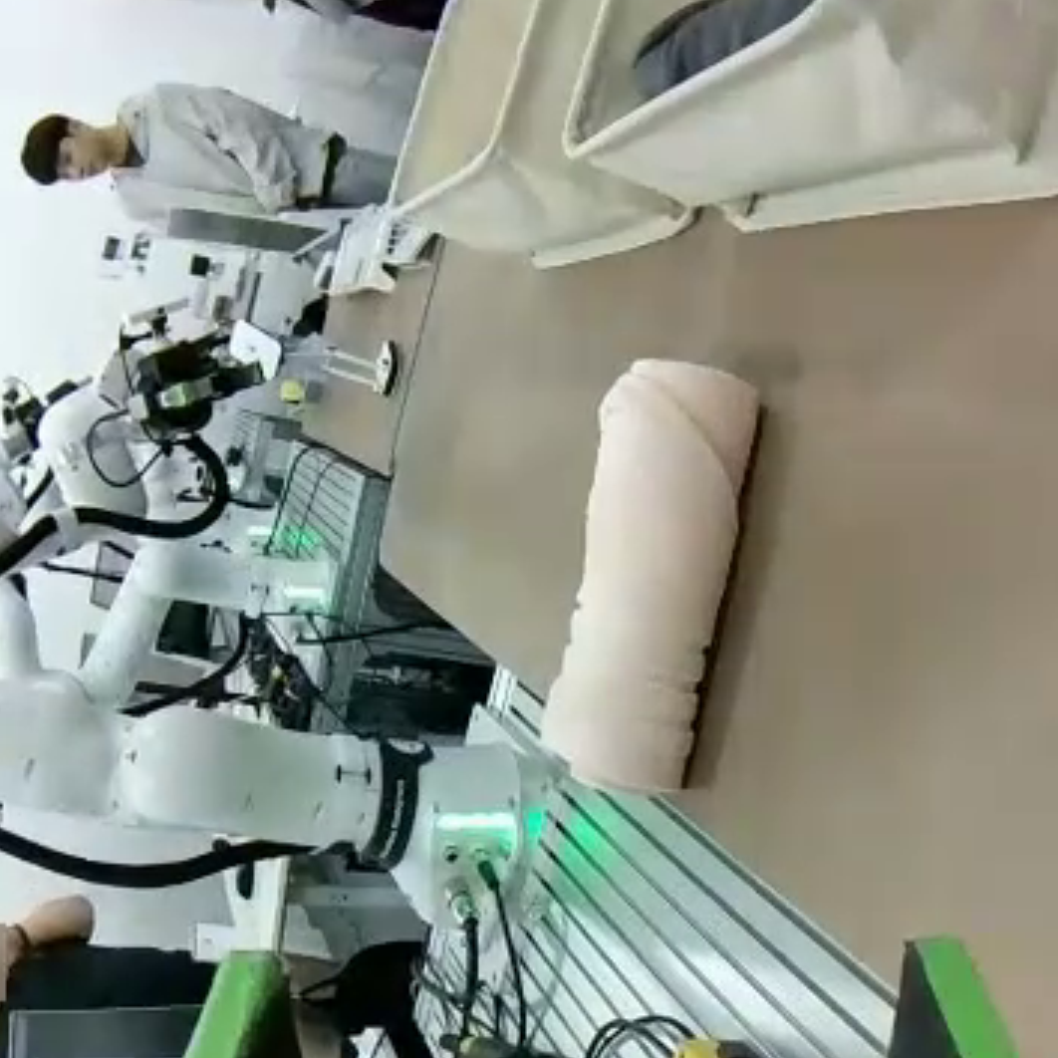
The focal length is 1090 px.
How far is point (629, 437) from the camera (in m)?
0.523
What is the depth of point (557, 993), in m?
0.968
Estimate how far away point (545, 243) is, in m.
0.763
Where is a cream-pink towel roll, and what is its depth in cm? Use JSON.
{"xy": [676, 422], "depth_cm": 51.3}
